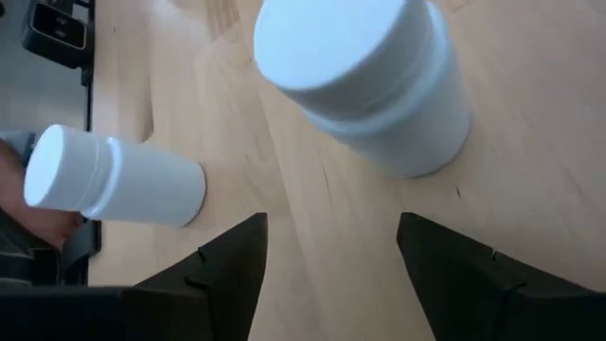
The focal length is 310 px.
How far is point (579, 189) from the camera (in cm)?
9.1
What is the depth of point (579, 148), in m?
0.093
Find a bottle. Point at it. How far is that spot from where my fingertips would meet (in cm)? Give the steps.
Where the fingertips would meet: at (333, 224), depth ≈ 10.9 cm
Bottle: at (112, 179), depth ≈ 14.2 cm
Forward = object depth - fingertip depth = 14.2 - 10.9 = 3.3 cm
Right of the fingertips ≈ -10.0 cm
Down from the fingertips ≈ -1.5 cm
Distance = sqrt(forward^2 + right^2 + down^2) = sqrt(3.3^2 + (-10.0)^2 + (-1.5)^2) = 10.6 cm
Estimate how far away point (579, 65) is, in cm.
9.6
